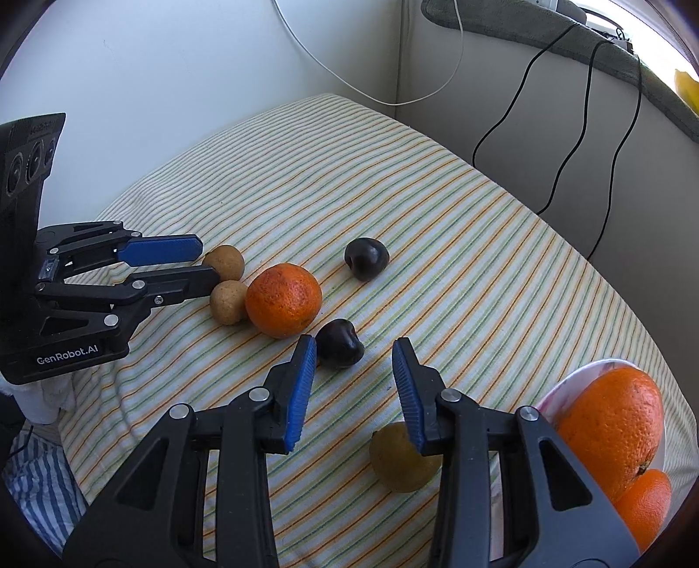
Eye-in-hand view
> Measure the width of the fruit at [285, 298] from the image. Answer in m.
0.037 m
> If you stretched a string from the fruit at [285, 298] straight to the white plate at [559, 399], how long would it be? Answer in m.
0.138 m
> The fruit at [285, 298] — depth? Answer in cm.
12.0 cm
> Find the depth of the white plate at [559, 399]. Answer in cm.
8.5 cm
